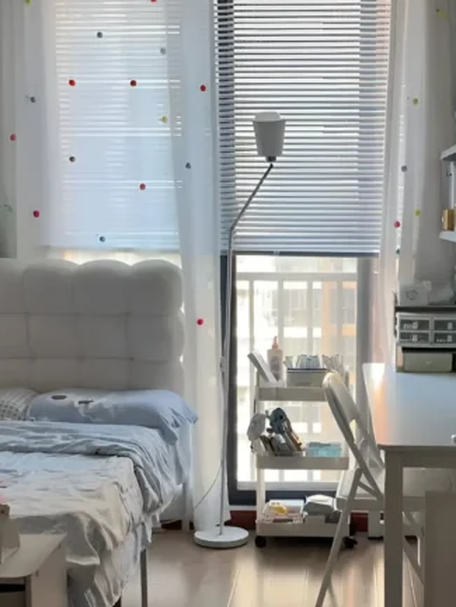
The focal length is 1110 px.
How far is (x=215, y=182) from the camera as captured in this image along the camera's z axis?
15.1 feet

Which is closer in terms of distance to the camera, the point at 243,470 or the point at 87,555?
the point at 87,555

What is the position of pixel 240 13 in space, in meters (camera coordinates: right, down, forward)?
(0.06, -1.19, 4.68)

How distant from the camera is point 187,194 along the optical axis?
15.0 ft

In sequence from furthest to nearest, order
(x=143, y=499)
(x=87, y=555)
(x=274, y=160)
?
1. (x=274, y=160)
2. (x=143, y=499)
3. (x=87, y=555)

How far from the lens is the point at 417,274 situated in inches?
175

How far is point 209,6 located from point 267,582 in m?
2.29

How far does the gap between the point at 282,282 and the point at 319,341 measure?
306 millimetres

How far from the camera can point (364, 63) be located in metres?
4.63

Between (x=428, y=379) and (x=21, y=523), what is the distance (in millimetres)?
1796

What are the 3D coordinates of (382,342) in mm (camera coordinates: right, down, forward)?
(654, 168, 4664)

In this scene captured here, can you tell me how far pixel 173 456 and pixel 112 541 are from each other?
1061 mm

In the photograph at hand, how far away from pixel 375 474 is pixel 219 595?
0.81 m

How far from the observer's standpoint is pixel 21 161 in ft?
15.4

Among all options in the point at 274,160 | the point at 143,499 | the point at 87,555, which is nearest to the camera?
the point at 87,555

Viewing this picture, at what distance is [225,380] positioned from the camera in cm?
468

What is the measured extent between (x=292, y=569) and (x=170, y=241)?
4.74ft

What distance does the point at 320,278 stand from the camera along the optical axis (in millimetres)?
4823

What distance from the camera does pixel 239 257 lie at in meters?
4.84

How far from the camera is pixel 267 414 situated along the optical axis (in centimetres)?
450

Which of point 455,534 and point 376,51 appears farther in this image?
point 376,51

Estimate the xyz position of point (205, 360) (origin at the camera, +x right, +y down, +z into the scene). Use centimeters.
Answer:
(-9, 24, 462)

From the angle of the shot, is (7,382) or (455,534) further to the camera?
(7,382)
